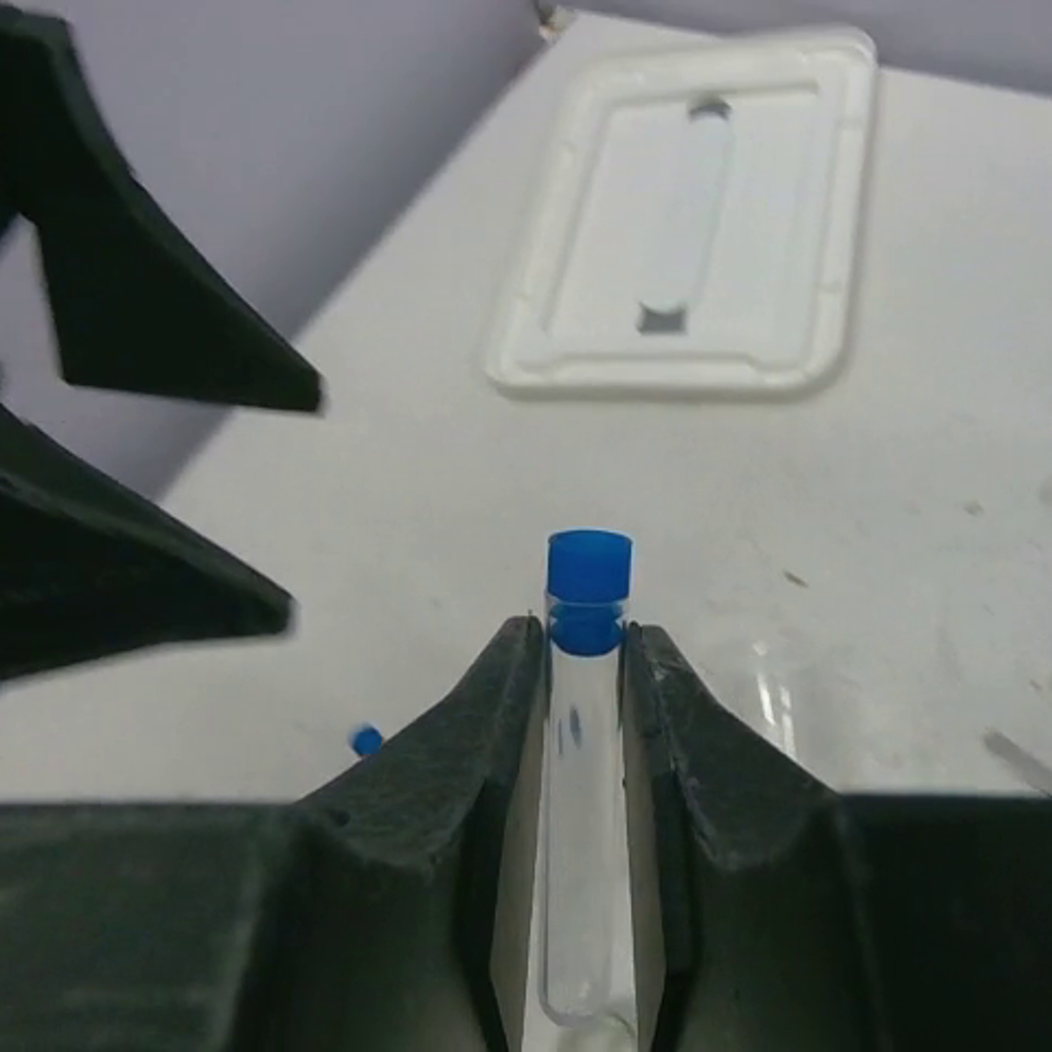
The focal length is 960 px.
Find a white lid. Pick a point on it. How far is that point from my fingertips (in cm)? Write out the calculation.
Where the fingertips would meet: at (583, 641), depth ≈ 14.9 cm
White lid: at (682, 272), depth ≈ 58.7 cm
Ahead = object depth - fingertip depth = 58.7 - 14.9 = 43.8 cm
Right of the fingertips ≈ 5.3 cm
Down from the fingertips ≈ -17.4 cm
Total distance = √(ahead² + right² + down²) = √(43.8² + 5.3² + (-17.4)²) = 47.4 cm
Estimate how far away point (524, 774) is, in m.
0.102
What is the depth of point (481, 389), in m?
0.592
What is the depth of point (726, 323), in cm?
55.8
